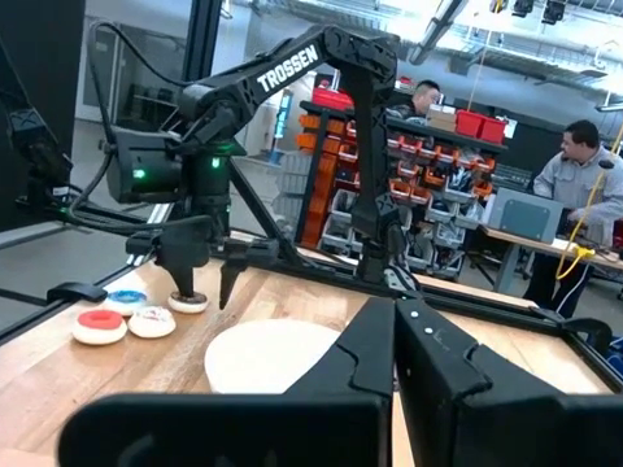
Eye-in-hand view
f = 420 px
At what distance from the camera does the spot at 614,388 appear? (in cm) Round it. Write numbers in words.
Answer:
Fifty-four centimetres.
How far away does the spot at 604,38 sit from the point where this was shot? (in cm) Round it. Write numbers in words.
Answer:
Three hundred forty-one centimetres.
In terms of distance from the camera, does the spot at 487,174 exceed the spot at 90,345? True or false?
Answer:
True.
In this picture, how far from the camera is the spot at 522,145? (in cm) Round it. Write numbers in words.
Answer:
Three hundred sixty-eight centimetres.
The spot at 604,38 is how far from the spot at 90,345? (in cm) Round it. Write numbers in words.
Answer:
Four hundred forty-seven centimetres.
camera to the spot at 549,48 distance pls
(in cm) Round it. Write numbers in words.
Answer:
Three hundred sixty-six centimetres.
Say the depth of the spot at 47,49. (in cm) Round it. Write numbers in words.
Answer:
Two hundred forty-two centimetres.
